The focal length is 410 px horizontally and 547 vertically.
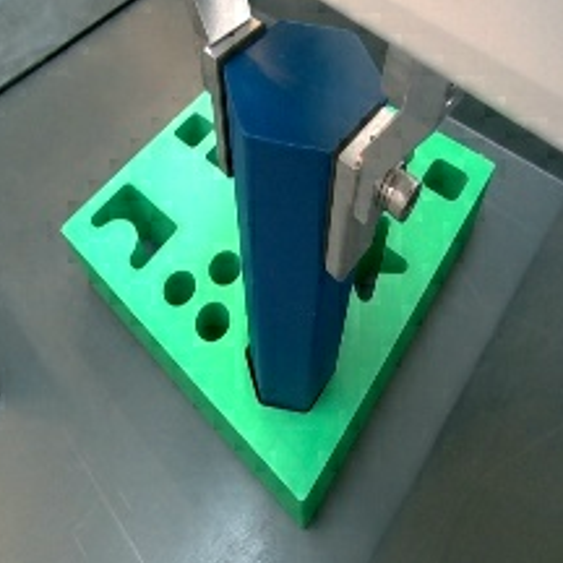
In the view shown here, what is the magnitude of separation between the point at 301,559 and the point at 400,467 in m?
0.076

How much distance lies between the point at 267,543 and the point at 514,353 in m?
0.181

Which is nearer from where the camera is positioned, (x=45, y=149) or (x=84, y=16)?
(x=45, y=149)

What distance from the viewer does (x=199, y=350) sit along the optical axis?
0.819ft

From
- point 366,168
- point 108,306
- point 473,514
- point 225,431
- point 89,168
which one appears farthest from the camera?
point 89,168

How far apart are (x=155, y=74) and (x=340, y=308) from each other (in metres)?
0.392

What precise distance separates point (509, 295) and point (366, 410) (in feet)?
0.476

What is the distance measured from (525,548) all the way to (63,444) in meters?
0.277

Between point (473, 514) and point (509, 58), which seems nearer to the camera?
point (509, 58)

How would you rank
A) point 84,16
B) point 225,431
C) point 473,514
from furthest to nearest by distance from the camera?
point 84,16 > point 225,431 > point 473,514

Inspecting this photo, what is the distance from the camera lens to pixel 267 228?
13.7cm

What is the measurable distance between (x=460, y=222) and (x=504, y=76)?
0.762 ft

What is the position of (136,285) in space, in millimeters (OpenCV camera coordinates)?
(-99, 2, 274)

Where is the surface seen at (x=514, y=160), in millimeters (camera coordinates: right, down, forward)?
(215, -84, 379)

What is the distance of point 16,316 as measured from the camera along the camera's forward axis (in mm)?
329

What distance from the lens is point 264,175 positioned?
0.123m

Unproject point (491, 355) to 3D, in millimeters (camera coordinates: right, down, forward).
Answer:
(143, 38, 279)

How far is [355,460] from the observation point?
0.866 ft

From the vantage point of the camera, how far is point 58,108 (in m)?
0.457

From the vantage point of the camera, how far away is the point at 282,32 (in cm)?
14.2

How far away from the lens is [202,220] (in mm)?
298

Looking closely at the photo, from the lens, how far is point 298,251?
142 millimetres

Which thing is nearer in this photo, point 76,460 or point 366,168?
point 366,168
